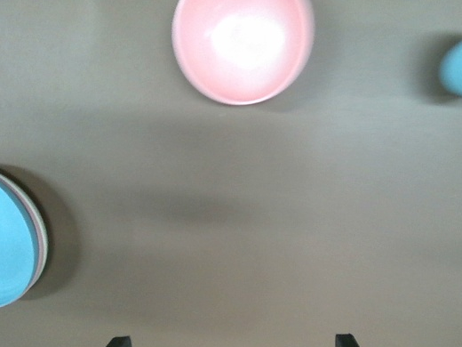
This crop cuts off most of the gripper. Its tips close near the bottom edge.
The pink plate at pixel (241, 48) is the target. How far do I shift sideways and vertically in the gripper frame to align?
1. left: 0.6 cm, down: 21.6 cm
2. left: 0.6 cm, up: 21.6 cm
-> 2.
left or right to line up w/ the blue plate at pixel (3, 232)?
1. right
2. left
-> 2.
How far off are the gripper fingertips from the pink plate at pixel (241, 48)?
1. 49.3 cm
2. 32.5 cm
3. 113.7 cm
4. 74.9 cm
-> 2.
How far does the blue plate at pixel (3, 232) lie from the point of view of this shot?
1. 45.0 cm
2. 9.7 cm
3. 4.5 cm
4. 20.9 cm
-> 1.
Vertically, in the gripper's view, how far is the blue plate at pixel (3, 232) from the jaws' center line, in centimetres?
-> up: 0.2 cm
